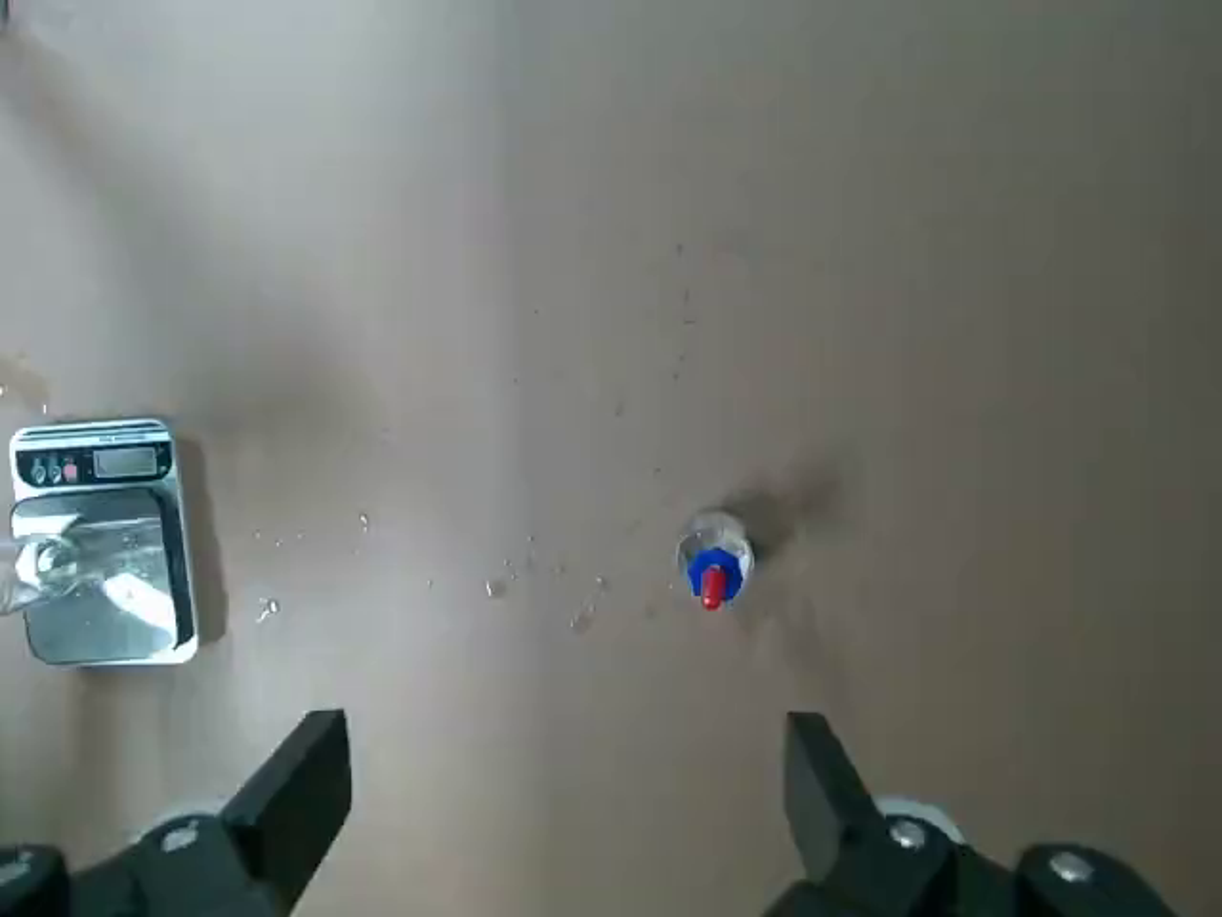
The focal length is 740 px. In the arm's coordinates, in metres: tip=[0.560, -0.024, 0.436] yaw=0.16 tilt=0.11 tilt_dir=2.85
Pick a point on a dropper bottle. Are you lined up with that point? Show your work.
Dropper bottle: at (715, 566)
Where the gripper would land: (659, 494)
Offset right in the image: about 0.040 m
Offset up in the image: about -0.035 m
Image right, in the arm's axes = (cos(yaw), sin(yaw)) = (cos(0.16), sin(0.16)) = (0.987, 0.159)
Image up, in the arm's axes = (-sin(yaw), cos(yaw)) = (-0.159, 0.987)
Move = offset right * image right + offset up * image up = 0.040 * (0.987, 0.159) + (-0.035) * (-0.159, 0.987) = (0.045, -0.028) m
New position = tip + move = (0.560, -0.024) + (0.045, -0.028) = (0.605, -0.052) m
Distance to move = sqrt(0.045^2 + (-0.028)^2) = 0.053 m
Lined up (within 0.02 m)? 0.053 >= 0.02, so no
